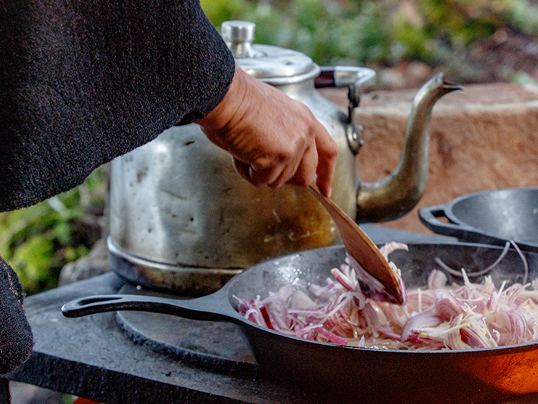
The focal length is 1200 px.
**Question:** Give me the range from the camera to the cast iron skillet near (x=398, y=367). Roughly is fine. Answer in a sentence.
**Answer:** Its depth is about 907 mm.

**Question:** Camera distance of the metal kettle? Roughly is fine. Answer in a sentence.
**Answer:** The camera is 1158 mm from the metal kettle.

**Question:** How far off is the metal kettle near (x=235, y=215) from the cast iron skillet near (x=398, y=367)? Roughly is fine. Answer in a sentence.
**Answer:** My estimate is 321 mm.

